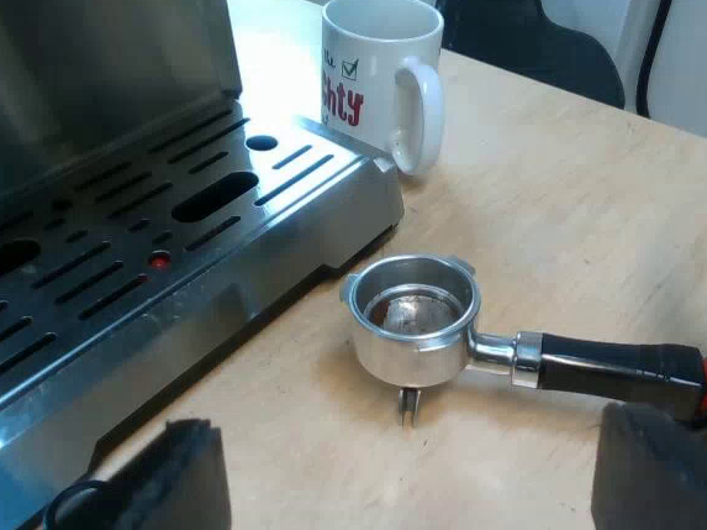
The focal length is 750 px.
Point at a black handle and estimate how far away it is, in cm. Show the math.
Position in the image: (613, 367)
Edges: (541, 366), (706, 385)
Apparent size = √((706 − 541)² + (385 − 366)²) = 166 px
True size ≈ 6.8 cm
Distance from the camera = focal length × true size / apparent size = 750 × 6.8 / 166 = 30.7 cm
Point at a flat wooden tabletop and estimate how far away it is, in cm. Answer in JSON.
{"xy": [576, 234], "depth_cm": 49.3}
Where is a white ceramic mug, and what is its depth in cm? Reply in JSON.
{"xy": [379, 73], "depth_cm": 48.1}
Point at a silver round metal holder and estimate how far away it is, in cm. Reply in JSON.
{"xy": [413, 320], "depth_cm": 34.4}
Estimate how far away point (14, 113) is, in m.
0.365
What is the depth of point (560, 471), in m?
0.349
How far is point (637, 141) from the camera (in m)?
0.592
